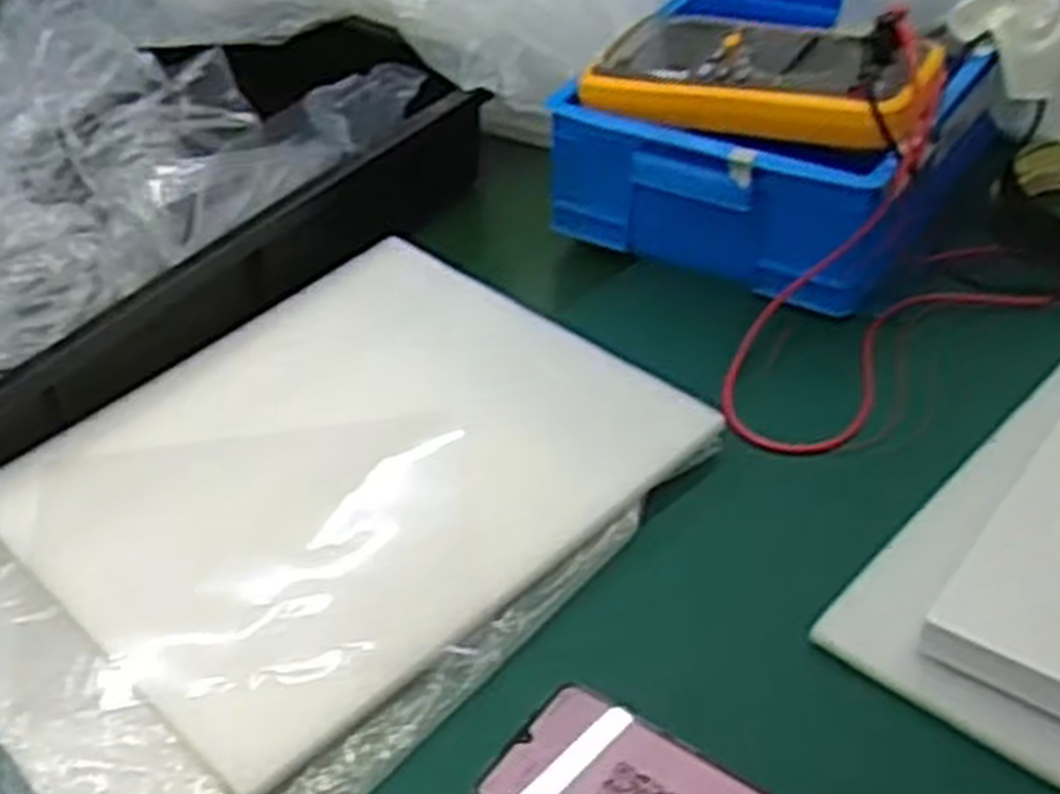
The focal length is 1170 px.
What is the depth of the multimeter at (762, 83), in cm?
64.4
